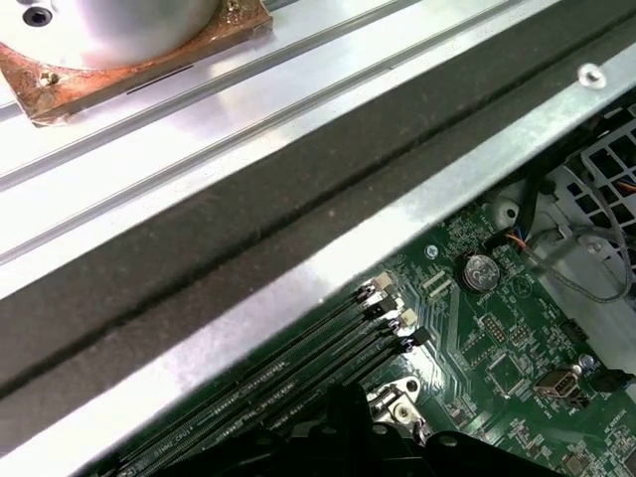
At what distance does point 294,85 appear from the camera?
25.4 centimetres

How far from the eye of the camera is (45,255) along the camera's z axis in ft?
0.662

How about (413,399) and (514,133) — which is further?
(413,399)

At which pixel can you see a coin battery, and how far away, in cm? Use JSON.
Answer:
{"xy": [480, 271], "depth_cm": 20.8}

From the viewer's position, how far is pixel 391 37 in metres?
0.277

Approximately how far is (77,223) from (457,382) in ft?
0.702

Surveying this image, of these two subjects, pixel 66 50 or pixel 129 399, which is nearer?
pixel 129 399

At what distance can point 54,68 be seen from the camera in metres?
0.219

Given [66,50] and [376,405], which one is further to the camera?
[66,50]

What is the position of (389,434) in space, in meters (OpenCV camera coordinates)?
(0.018, 0.047, 0.096)

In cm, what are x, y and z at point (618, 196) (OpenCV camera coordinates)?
(17.1, -2.7, 22.0)

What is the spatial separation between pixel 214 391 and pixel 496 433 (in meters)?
0.137

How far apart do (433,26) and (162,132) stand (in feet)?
0.684

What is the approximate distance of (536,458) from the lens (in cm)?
19.0

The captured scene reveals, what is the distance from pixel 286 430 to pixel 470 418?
3.54 inches

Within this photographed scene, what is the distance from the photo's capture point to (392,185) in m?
0.050

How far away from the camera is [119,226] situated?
0.212 m

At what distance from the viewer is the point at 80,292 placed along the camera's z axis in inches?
1.53
